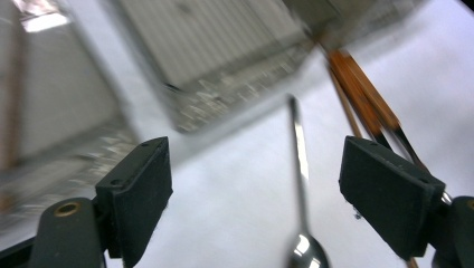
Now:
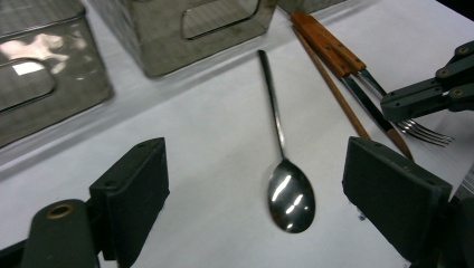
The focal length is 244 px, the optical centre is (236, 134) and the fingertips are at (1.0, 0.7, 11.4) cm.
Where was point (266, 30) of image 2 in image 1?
[298, 68]
